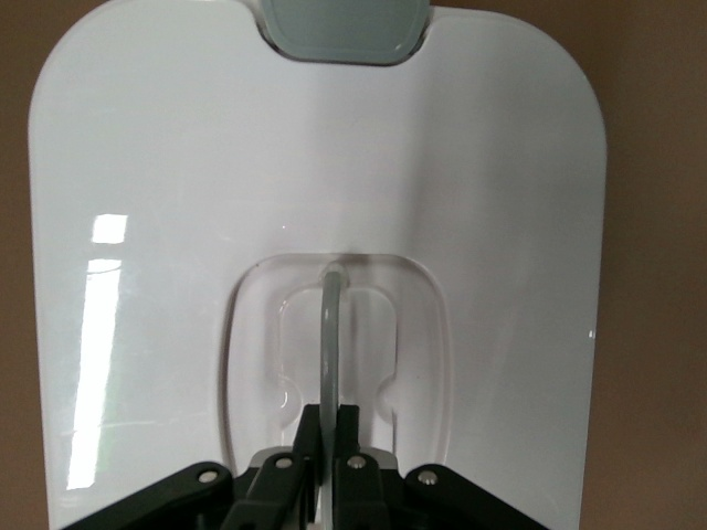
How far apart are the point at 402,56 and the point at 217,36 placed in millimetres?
90

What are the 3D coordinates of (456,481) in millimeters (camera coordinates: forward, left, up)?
(107, -25, -53)

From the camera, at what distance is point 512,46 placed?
0.728ft

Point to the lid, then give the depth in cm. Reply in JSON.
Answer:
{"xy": [166, 221], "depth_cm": 21.4}

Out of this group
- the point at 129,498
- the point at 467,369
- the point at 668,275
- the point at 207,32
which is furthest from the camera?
the point at 668,275

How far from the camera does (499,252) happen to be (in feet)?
0.77

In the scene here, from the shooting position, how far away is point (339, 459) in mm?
121

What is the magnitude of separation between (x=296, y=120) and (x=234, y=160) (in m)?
0.04

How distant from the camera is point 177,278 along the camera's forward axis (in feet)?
0.71

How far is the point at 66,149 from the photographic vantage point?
203mm

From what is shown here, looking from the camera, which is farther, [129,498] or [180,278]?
[180,278]

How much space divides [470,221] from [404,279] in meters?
0.05

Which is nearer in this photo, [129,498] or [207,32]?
[129,498]

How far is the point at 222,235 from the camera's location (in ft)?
0.71

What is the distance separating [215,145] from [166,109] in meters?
0.03

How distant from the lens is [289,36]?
0.654ft

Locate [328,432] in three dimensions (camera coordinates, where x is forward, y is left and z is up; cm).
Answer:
(15.5, 1.0, -5.9)

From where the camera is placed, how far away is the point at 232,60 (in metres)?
0.20

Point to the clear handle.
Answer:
[328,331]
